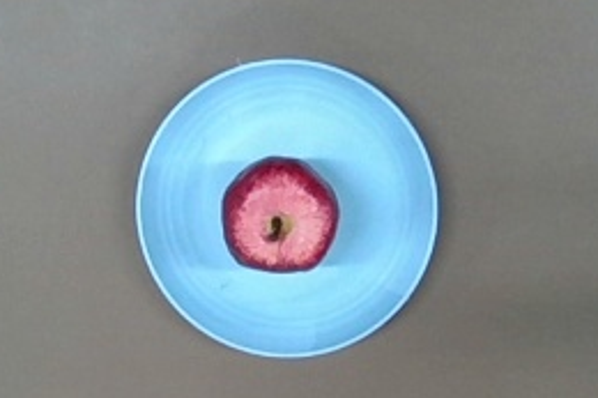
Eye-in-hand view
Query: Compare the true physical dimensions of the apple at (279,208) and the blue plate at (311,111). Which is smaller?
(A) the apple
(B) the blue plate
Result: (A) the apple
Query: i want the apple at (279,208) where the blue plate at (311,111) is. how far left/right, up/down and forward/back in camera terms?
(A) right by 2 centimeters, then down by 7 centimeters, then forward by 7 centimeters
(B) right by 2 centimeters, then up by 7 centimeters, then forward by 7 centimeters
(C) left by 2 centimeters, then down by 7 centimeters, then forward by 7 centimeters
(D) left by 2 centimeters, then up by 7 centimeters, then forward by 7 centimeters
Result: (B) right by 2 centimeters, then up by 7 centimeters, then forward by 7 centimeters
